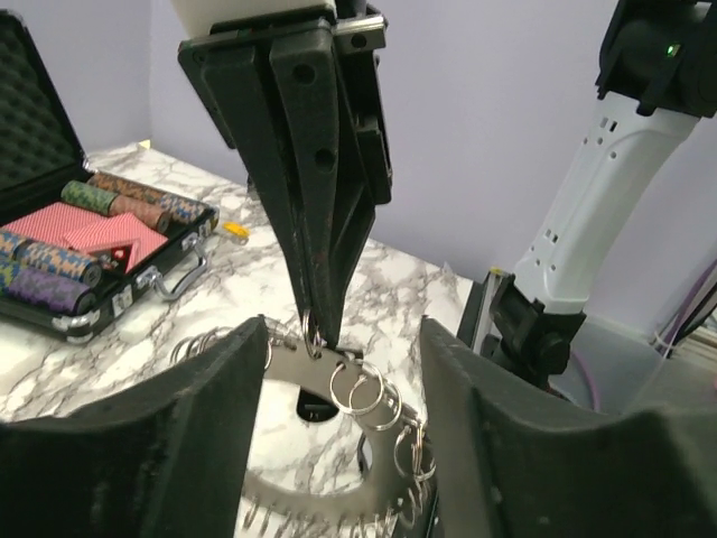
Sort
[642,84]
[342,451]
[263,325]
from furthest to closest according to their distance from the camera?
1. [342,451]
2. [642,84]
3. [263,325]

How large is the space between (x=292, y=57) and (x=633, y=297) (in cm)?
74.1

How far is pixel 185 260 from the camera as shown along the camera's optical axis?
0.582 meters

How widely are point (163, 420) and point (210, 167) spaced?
89.4 centimetres

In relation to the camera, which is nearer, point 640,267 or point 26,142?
point 26,142

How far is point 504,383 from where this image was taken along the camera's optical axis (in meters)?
0.090

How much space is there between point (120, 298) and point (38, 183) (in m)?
0.269

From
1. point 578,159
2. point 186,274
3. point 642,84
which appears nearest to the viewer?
point 642,84

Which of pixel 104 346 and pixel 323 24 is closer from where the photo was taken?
pixel 323 24

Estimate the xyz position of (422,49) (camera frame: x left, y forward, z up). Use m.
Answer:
(-0.093, 0.663, 0.341)

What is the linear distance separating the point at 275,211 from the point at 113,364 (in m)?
0.331

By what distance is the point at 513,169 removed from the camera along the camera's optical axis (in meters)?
0.695

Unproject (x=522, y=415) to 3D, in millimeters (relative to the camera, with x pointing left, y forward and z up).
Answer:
(-26, 71, -23)

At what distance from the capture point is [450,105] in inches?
26.97

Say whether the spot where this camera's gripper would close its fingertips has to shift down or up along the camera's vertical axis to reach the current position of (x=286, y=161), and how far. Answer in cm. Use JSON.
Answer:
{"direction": "up", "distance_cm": 6.4}

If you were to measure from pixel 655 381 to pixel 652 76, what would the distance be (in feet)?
1.566

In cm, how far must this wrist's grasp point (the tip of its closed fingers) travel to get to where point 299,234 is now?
5.3

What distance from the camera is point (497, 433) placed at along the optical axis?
6.1cm

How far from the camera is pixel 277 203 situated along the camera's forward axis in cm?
18.2

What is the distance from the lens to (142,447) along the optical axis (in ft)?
0.199

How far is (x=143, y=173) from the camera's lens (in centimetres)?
77.3

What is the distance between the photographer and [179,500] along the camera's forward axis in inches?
2.88

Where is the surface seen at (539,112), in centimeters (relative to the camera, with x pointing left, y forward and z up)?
(-26.4, 64.6, 23.9)

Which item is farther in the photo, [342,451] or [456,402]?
[342,451]

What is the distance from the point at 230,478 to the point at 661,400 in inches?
26.42

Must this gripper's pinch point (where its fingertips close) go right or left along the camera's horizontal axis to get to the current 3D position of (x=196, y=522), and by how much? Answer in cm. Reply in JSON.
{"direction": "left", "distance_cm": 2.4}

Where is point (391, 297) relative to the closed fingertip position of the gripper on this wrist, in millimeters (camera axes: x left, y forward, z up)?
(-50, 492, -15)
